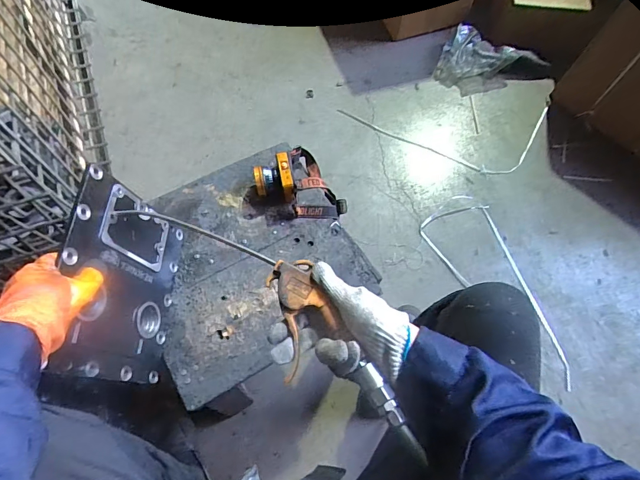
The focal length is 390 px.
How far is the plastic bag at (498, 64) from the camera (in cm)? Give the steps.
Opposite edges: (453, 35), (549, 77)
Real span ≈ 33.1 cm
Span in pixels = √((549 - 453)² + (77 - 35)²) = 105 px
Distance from the camera = focal length × real span / span in pixels = 390 × 33.1 / 105 = 122.9 cm
